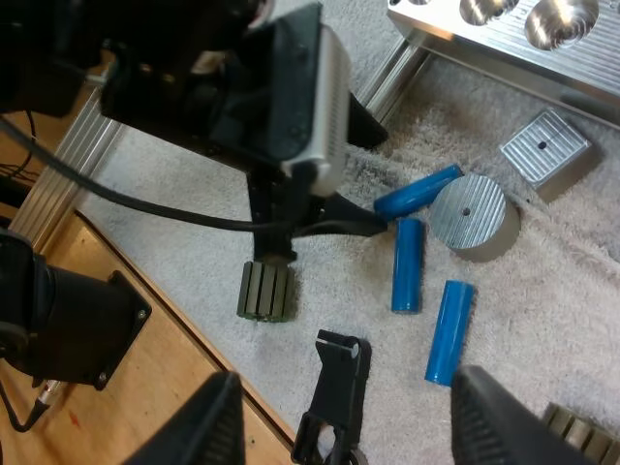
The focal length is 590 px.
**From this camera angle, which side of the square metal block near column 549, row 154 should you avoid searching to find the blue cylinder near column 452, row 319: left or right? Format: JSON**
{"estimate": "right"}

**If the two objects switched spots, which would shift left in the camera's view, the blue cylinder near column 452, row 319 or the square metal block near column 549, row 154? Format: JSON**
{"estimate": "the square metal block"}

